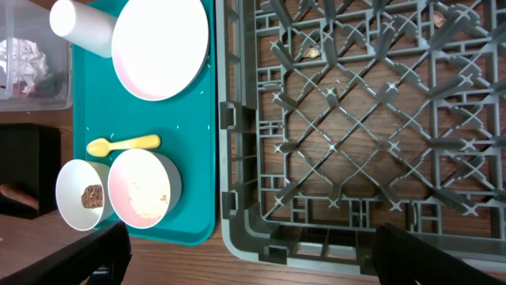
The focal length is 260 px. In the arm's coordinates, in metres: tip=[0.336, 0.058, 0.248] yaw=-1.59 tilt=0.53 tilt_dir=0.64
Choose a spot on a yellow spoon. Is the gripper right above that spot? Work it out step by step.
Yellow spoon: at (99, 149)
Spot straight below the gripper: (317, 166)
Offset right in the picture ≈ -0.373 m
Offset up in the picture ≈ 0.013 m
Picture right, in the arm's axes = (cos(yaw), sin(yaw)) = (cos(-1.59), sin(-1.59)) = (-0.019, -1.000)
Picture up, in the arm's axes = (-sin(yaw), cos(yaw)) = (1.000, -0.019)
Move = offset right × picture right + offset up × picture up = -0.373 × (-0.019, -1.000) + 0.013 × (1.000, -0.019) = (0.020, 0.373) m
Target = tip + move = (0.336, 0.058) + (0.020, 0.373) = (0.356, 0.431) m
Length of the move = √(0.020² + 0.373²) = 0.374 m
Lined up (within 0.02 m)? 0.374 ≥ 0.02, so no
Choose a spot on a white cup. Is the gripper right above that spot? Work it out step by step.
White cup: at (83, 24)
Spot straight below the gripper: (317, 166)
Offset right in the picture ≈ -0.341 m
Offset up in the picture ≈ 0.204 m
Picture right, in the arm's axes = (cos(yaw), sin(yaw)) = (cos(-1.59), sin(-1.59)) = (-0.019, -1.000)
Picture up, in the arm's axes = (-sin(yaw), cos(yaw)) = (1.000, -0.019)
Move = offset right × picture right + offset up × picture up = -0.341 × (-0.019, -1.000) + 0.204 × (1.000, -0.019) = (0.210, 0.337) m
Target = tip + move = (0.336, 0.058) + (0.210, 0.337) = (0.546, 0.395) m
Length of the move = √(0.210² + 0.337²) = 0.397 m
Lined up (within 0.02 m)? 0.397 ≥ 0.02, so no
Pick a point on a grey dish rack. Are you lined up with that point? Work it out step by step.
Grey dish rack: at (297, 241)
Spot straight below the gripper: (317, 166)
Offset right in the picture ≈ -0.014 m
Offset up in the picture ≈ -0.078 m
Picture right, in the arm's axes = (cos(yaw), sin(yaw)) = (cos(-1.59), sin(-1.59)) = (-0.019, -1.000)
Picture up, in the arm's axes = (-sin(yaw), cos(yaw)) = (1.000, -0.019)
Move = offset right × picture right + offset up × picture up = -0.014 × (-0.019, -1.000) + (-0.078) × (1.000, -0.019) = (-0.078, 0.015) m
Target = tip + move = (0.336, 0.058) + (-0.078, 0.015) = (0.258, 0.073) m
Length of the move = √((-0.078)² + 0.015²) = 0.079 m
Lined up (within 0.02 m)? 0.079 ≥ 0.02, so no
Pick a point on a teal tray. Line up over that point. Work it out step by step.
Teal tray: at (116, 117)
Spot straight below the gripper: (317, 166)
Offset right in the picture ≈ -0.349 m
Offset up in the picture ≈ 0.069 m
Picture right, in the arm's axes = (cos(yaw), sin(yaw)) = (cos(-1.59), sin(-1.59)) = (-0.019, -1.000)
Picture up, in the arm's axes = (-sin(yaw), cos(yaw)) = (1.000, -0.019)
Move = offset right × picture right + offset up × picture up = -0.349 × (-0.019, -1.000) + 0.069 × (1.000, -0.019) = (0.076, 0.348) m
Target = tip + move = (0.336, 0.058) + (0.076, 0.348) = (0.412, 0.406) m
Length of the move = √(0.076² + 0.348²) = 0.356 m
Lined up to begin with (within 0.02 m)? 0.356 ≥ 0.02, so no
